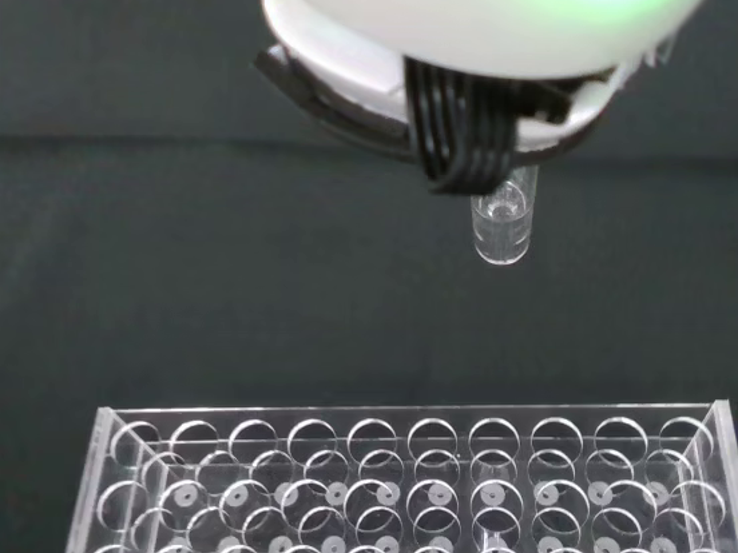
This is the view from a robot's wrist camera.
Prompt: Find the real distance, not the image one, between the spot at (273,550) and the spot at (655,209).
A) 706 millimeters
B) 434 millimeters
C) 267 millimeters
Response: C

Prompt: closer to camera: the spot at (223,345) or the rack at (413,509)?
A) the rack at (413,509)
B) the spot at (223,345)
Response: A

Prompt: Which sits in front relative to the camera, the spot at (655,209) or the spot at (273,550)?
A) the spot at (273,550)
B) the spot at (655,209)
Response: A

